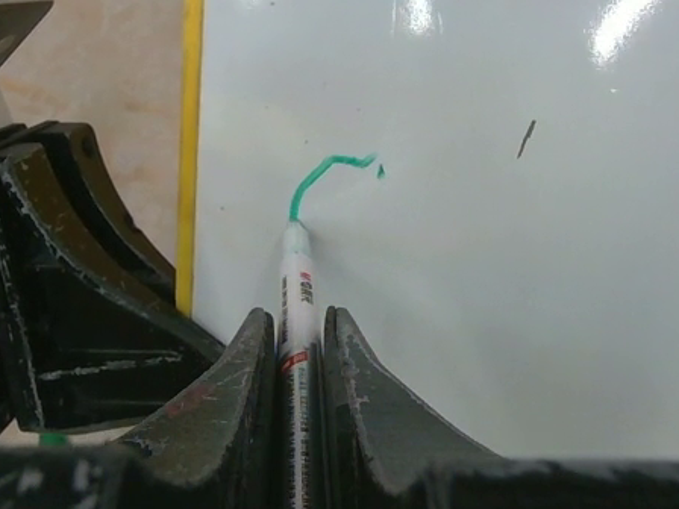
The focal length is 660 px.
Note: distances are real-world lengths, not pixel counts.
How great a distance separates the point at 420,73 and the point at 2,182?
5.10 inches

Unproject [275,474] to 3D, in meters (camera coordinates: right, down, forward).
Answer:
(-0.010, 0.034, 0.103)

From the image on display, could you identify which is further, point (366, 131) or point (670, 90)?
point (366, 131)

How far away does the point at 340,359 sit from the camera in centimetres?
11.4

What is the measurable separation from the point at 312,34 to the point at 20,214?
106 millimetres

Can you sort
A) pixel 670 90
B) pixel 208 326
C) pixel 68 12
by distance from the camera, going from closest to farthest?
1. pixel 670 90
2. pixel 208 326
3. pixel 68 12

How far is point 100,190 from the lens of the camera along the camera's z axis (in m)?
0.239

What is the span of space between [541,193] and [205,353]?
12.3 cm

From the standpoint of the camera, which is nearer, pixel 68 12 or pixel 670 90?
pixel 670 90

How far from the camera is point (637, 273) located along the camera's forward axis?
0.188 m

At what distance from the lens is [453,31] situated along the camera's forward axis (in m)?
0.174

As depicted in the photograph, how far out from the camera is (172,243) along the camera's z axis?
40.5 centimetres

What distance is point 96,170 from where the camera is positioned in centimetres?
24.1

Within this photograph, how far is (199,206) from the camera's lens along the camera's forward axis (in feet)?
0.705

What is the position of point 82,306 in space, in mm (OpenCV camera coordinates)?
(-86, 17, 217)

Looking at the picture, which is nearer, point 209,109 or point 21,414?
point 209,109

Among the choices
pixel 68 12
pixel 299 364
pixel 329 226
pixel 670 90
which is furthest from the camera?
pixel 68 12

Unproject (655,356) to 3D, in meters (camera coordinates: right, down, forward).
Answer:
(0.094, 0.030, 0.197)

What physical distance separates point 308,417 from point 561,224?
109 millimetres

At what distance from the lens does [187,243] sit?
22.1 cm

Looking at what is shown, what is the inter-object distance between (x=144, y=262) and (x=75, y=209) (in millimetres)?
31

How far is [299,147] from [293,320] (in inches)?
2.86

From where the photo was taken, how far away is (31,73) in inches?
18.89
